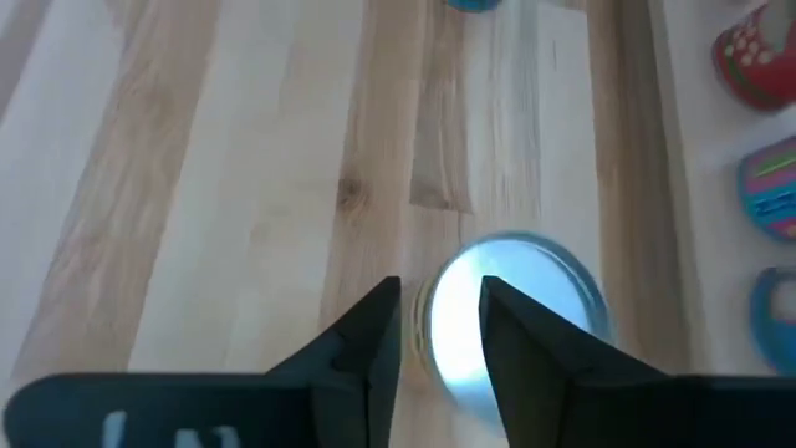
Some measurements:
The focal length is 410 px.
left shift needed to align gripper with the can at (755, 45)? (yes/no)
no
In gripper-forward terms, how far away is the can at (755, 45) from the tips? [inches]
7.0 inches
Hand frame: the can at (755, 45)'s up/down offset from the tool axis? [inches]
up: 2.9 inches
